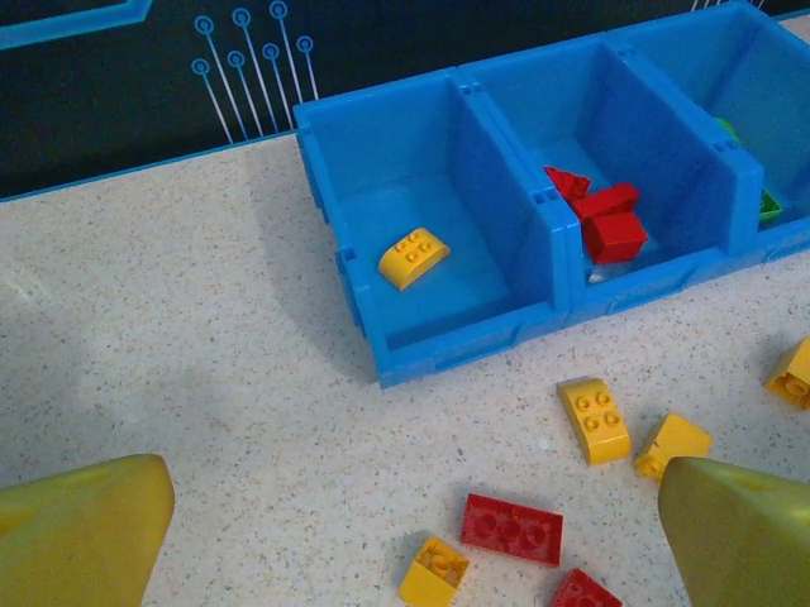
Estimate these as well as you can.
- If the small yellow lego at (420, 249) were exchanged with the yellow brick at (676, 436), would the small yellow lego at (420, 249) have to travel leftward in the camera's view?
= no
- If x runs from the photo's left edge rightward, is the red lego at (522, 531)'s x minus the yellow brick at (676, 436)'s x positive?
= no
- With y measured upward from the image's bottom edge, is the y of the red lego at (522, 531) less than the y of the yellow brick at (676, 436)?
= yes
